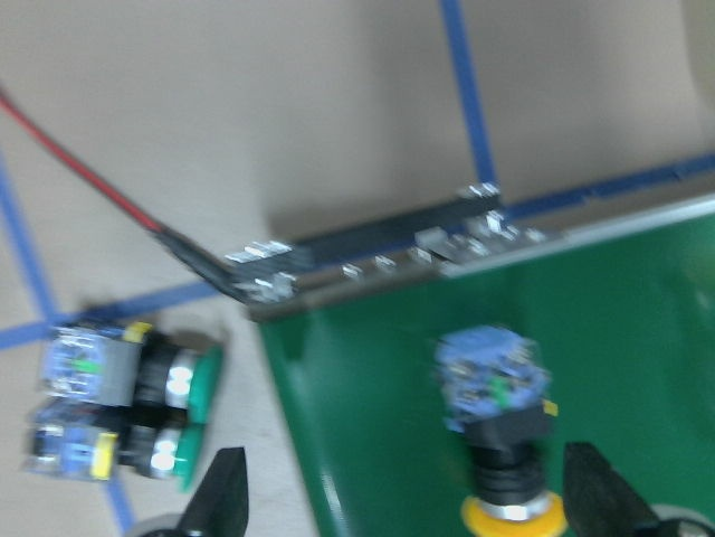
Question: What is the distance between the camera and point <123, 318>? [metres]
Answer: 0.261 m from the camera.

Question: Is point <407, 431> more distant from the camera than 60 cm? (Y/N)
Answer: N.

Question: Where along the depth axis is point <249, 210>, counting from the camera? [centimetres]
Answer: Roughly 25.8 cm.

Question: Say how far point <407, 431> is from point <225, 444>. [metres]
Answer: It's about 0.105 m.

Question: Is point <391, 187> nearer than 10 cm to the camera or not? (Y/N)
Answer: N.

